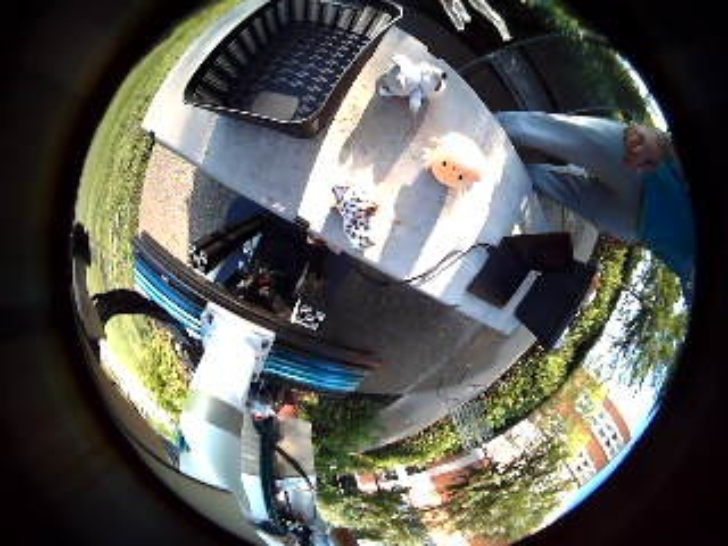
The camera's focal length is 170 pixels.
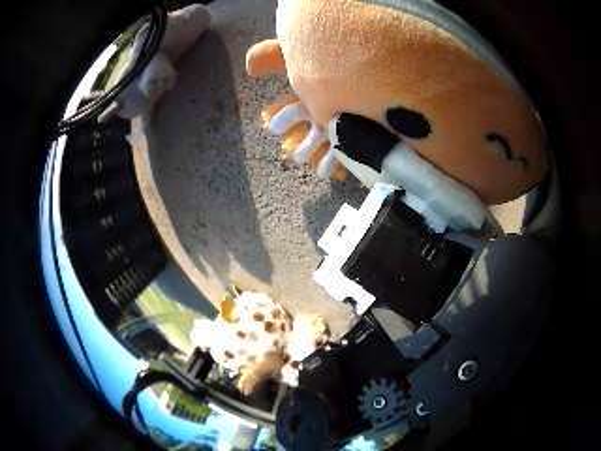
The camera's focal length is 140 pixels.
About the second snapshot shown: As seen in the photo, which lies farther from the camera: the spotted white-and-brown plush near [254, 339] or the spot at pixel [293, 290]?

The spot at pixel [293, 290] is the more distant one.

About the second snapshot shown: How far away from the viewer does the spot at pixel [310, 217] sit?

It's about 95 mm away.

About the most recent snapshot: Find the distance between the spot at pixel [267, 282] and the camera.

134 mm or so.

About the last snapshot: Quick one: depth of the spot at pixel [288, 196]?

Estimated at 92 mm.

